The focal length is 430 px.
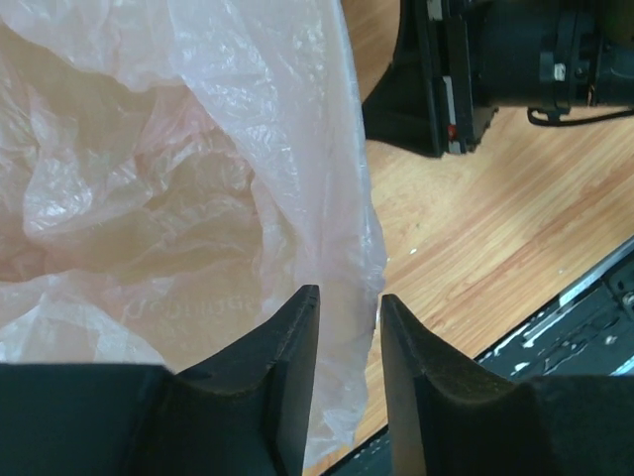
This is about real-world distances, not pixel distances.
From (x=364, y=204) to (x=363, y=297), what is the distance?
31 millimetres

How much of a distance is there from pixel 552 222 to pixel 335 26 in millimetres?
375

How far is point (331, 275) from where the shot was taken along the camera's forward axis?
153 mm

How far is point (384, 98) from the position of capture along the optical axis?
0.265 m

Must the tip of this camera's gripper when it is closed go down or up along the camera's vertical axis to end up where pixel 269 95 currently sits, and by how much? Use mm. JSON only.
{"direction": "up", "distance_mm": 72}

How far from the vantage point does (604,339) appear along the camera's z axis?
0.448m

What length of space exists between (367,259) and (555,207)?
0.362 m

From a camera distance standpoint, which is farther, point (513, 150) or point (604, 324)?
point (604, 324)

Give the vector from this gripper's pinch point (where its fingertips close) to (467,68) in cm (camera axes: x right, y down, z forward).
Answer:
(6.5, -10.6, 6.2)

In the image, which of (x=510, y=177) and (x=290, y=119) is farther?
(x=510, y=177)

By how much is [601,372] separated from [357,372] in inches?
17.61

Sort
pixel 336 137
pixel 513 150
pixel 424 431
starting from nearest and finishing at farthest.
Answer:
pixel 424 431 < pixel 336 137 < pixel 513 150

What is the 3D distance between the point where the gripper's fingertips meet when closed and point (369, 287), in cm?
1.0

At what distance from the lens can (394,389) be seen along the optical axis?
10.5 centimetres

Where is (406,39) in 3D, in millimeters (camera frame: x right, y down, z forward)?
(48, -106, 225)

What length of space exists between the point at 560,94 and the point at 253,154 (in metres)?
0.156

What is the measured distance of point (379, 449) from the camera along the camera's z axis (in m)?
0.456

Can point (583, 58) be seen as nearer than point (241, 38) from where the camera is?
No

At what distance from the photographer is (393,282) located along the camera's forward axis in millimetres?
423

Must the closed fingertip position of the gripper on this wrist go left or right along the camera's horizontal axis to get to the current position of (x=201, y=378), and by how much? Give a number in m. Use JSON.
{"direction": "left", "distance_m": 0.031}

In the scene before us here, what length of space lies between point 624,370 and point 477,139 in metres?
0.395

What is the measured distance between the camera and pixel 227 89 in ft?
0.538

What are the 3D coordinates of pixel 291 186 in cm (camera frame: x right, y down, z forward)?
(-0.9, -1.9, 16.1)

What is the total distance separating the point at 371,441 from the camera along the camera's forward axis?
45.5cm

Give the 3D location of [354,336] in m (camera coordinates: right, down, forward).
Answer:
(0.013, 0.034, 0.146)

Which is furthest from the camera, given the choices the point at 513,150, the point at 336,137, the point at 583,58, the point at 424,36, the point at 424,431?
the point at 513,150

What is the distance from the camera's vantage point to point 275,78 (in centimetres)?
15.7
